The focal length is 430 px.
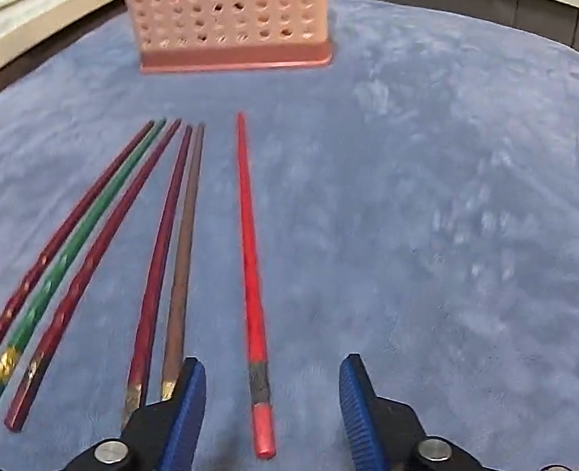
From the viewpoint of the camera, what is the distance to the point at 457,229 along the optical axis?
21.8cm

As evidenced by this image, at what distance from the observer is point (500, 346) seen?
169 millimetres

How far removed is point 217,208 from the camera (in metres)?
0.238

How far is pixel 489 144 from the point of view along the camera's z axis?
27.3 centimetres

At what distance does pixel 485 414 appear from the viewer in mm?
149

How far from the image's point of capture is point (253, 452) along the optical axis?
146mm

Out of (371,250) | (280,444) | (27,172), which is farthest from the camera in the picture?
(27,172)

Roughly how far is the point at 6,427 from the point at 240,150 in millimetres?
211

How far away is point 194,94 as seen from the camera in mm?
338

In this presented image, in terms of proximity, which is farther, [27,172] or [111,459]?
[27,172]

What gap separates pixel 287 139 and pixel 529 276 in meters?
0.173

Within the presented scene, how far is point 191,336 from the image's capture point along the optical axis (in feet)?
0.597

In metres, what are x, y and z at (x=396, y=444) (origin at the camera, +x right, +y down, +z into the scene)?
(0.023, 0.043, 0.079)

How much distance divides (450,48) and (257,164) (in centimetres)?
27.6

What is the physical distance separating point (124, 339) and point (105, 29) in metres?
0.521

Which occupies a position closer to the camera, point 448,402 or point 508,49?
point 448,402

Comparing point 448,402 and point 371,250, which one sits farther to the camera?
point 371,250

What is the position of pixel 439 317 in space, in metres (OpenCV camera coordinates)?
(0.068, 0.036, 0.182)

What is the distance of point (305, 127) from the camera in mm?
291

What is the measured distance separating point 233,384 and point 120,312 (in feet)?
0.224

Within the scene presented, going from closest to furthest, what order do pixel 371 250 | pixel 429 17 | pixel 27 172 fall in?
pixel 371 250 → pixel 27 172 → pixel 429 17

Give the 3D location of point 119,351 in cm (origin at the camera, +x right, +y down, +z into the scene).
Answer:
(-7.7, 5.2, 17.7)

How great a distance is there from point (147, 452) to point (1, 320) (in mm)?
165
